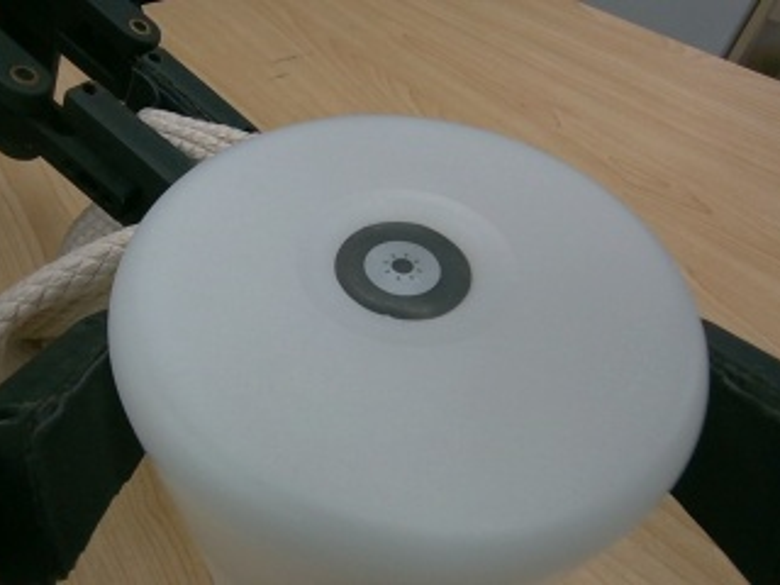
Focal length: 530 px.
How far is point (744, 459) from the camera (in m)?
0.066
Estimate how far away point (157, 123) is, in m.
0.116
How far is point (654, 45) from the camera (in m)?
0.414
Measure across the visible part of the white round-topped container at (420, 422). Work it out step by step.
Real size ≈ 7.0 cm
Opposite edges: (113, 351), (703, 351)
Size in pixels = 703 − 113 = 590 px
